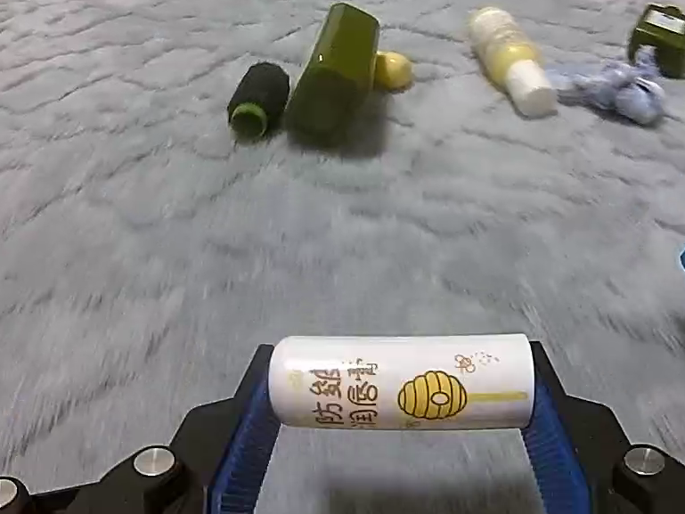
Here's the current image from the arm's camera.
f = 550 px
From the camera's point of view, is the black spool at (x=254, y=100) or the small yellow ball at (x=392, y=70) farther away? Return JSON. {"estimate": "small yellow ball"}
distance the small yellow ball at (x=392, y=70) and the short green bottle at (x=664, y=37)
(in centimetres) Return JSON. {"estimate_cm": 18.0}
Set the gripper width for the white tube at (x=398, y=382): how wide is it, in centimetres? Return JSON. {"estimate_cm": 1.9}
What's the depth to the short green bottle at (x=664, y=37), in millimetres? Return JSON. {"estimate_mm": 316}
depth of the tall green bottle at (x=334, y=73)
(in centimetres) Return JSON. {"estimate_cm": 24.2}
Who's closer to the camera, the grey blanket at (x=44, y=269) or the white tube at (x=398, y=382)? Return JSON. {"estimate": "white tube"}
